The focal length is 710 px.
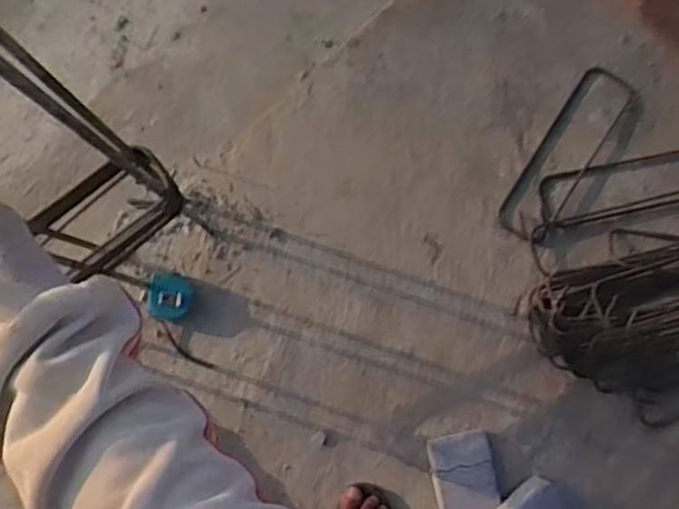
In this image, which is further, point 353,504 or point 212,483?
point 353,504

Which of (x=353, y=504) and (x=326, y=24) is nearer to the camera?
(x=353, y=504)

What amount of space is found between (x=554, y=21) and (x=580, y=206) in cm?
34.9

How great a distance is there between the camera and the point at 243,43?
1352 millimetres

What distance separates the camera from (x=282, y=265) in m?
1.274

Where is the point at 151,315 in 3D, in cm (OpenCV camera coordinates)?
(-32.4, 10.6, 123.0)

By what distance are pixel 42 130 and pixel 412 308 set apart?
2.498 feet

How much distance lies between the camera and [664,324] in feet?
3.964

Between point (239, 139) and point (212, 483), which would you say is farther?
point (239, 139)

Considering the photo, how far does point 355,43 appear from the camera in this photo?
133.2cm

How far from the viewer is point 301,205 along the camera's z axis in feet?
4.215

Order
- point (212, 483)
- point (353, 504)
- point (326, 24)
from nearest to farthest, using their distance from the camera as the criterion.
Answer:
1. point (212, 483)
2. point (353, 504)
3. point (326, 24)

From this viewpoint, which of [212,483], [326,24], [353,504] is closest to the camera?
[212,483]

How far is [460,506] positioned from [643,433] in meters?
0.344

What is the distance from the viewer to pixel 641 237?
1.275 meters

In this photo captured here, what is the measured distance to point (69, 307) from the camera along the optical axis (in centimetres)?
33.1

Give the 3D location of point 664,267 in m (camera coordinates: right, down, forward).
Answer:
(0.565, 0.023, 1.240)

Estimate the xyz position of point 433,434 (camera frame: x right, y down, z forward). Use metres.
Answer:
(0.161, 0.311, 1.229)

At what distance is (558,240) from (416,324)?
296 millimetres

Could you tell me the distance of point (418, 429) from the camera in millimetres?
1235

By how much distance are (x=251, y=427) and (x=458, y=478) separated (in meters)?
0.363

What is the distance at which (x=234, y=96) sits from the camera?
4.370 feet

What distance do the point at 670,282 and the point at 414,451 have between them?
52.8 cm
